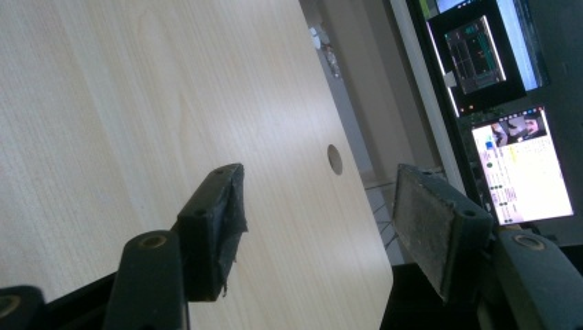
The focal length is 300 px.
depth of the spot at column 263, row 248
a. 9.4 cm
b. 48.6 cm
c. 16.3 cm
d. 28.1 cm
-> d.
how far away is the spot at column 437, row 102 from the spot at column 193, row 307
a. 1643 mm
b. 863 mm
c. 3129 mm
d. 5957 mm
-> a.
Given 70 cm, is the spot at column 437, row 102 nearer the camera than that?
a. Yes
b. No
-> b.
